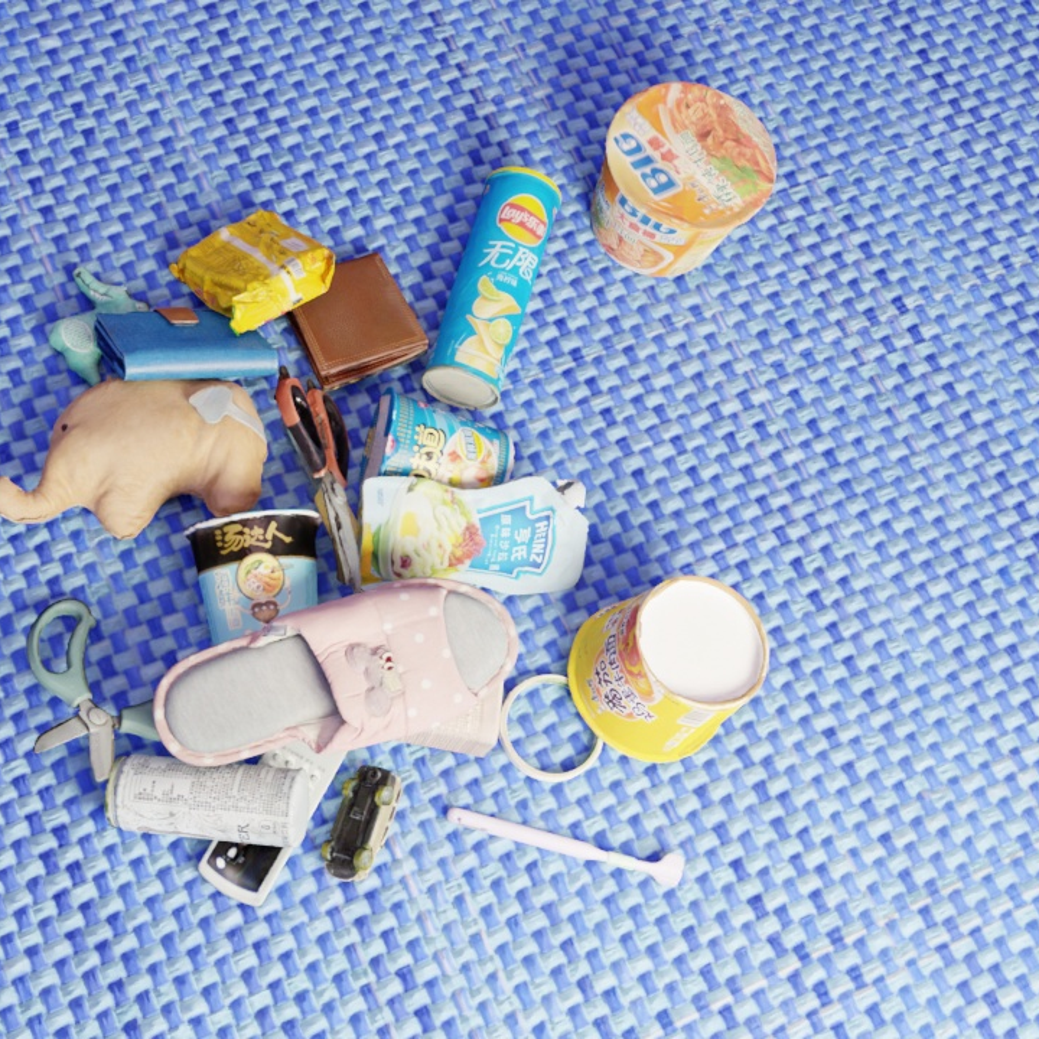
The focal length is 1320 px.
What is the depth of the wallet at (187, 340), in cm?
110.0
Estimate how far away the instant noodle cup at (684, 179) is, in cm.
118.8
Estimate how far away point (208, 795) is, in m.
0.96
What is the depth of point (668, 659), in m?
0.99
